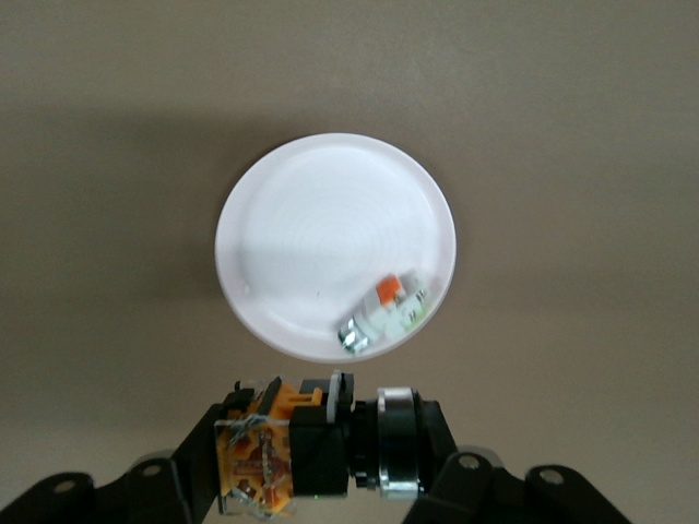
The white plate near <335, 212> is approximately 0.185m in width.
